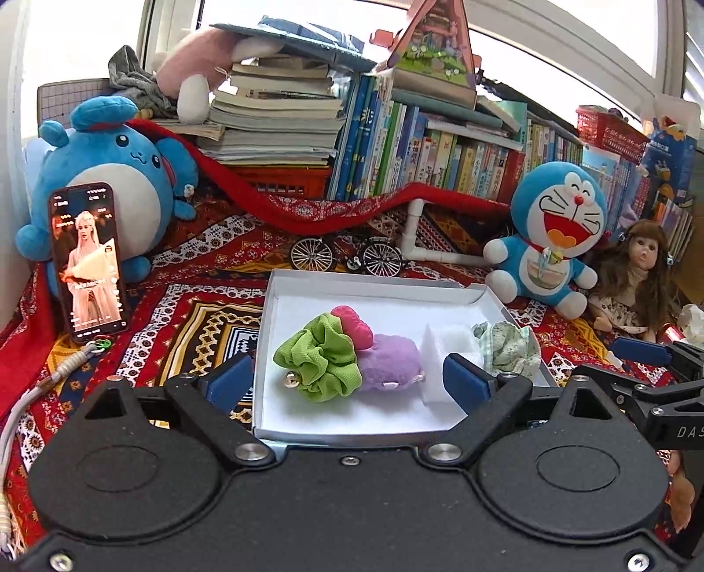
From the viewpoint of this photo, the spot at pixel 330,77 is 17 inches away.
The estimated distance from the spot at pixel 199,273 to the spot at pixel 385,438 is 13 inches.
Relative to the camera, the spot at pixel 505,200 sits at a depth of 23 inches.
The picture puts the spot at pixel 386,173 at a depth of 21 inches.
